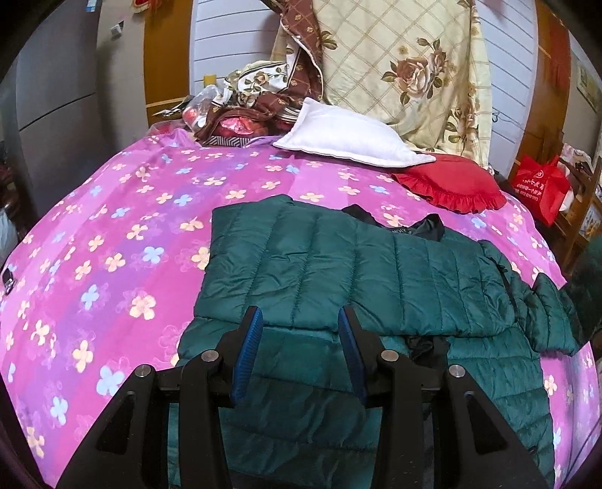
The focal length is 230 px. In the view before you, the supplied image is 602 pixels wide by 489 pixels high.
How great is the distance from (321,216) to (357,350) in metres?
0.219

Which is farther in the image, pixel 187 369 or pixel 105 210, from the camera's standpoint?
pixel 105 210

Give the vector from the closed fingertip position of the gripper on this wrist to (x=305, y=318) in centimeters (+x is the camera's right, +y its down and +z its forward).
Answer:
(0.4, 2.1, 6.0)

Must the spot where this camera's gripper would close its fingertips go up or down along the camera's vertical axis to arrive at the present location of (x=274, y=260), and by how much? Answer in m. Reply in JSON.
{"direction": "up", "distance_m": 0.026}

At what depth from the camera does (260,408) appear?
0.460 feet

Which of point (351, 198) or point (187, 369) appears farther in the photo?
point (351, 198)

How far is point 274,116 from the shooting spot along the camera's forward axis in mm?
708

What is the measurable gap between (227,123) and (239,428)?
0.823m

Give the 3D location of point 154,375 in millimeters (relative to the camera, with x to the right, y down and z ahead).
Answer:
(-53, 44, 62)

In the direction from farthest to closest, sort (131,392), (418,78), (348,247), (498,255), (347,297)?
(418,78), (498,255), (348,247), (347,297), (131,392)

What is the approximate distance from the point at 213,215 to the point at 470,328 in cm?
34.2

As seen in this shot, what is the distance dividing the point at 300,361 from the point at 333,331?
1.67 inches

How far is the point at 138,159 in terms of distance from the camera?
49.7cm

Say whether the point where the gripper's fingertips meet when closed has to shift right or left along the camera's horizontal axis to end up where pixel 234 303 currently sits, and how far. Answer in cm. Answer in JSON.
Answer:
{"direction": "left", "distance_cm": 6.0}

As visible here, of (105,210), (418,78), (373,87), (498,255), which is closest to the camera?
(498,255)

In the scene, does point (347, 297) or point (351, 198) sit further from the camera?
point (351, 198)

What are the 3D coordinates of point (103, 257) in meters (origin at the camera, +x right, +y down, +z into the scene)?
(-0.314, 0.009, 0.268)

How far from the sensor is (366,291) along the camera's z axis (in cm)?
20.7

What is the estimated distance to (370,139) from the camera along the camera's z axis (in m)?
0.554

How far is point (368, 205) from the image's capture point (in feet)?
1.394

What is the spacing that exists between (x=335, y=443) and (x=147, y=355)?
0.195 m

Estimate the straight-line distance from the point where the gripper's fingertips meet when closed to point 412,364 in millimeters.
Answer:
73

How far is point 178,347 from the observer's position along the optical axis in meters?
0.171

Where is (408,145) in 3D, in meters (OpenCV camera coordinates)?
(0.432, -0.430, 0.788)

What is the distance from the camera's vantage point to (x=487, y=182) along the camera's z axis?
0.506 metres

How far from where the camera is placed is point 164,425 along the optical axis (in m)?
0.052

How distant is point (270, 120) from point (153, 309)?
0.728 m
